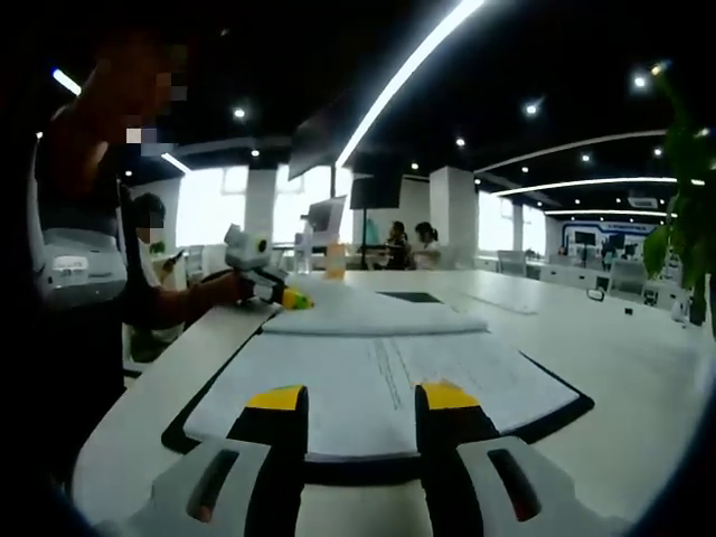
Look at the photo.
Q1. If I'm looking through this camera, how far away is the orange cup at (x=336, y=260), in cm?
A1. 81.7 cm

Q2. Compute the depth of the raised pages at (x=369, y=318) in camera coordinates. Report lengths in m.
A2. 0.345 m

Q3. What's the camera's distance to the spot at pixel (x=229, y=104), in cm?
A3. 228.8 cm

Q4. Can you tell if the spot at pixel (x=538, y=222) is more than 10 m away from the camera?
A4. no

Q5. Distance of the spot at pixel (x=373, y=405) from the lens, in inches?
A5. 6.1 in

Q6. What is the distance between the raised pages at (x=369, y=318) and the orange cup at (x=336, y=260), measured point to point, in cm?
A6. 49.6 cm

